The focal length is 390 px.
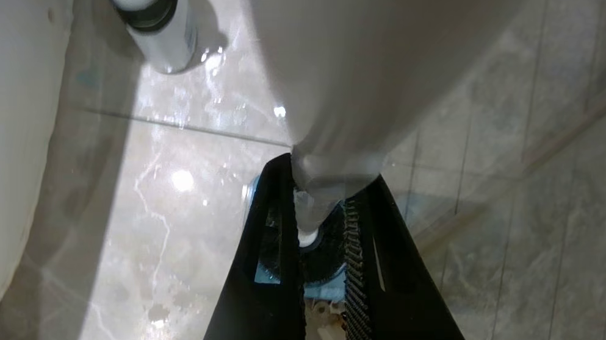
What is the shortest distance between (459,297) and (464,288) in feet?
0.046

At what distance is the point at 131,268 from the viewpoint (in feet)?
1.516

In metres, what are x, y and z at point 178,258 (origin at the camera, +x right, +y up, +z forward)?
(-0.155, -0.110, 0.473)

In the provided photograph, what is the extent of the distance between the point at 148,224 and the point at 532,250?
514 millimetres

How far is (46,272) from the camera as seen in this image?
0.443 metres

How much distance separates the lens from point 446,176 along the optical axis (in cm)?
53.0

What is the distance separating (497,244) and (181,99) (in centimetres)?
45.9

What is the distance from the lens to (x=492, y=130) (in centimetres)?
54.3

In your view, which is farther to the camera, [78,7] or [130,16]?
[78,7]

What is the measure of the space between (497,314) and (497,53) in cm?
35.1

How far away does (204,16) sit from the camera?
0.488 metres

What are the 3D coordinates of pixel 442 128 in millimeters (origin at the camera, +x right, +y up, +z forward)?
(182, 54, 527)

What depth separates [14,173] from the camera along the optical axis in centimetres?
38.8

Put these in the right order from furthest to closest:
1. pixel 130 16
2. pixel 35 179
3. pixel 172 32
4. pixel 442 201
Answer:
pixel 442 201
pixel 35 179
pixel 172 32
pixel 130 16

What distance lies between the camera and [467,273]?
53.5 centimetres

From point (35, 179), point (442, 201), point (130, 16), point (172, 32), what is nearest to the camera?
point (130, 16)

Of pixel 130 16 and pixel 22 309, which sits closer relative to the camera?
pixel 130 16

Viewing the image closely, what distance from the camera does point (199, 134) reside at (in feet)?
1.583

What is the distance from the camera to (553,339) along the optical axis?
54.9 centimetres

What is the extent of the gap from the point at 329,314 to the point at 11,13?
43.2cm

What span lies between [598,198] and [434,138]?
0.873 ft

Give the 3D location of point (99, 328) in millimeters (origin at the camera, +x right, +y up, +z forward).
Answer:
(-248, -192, 452)
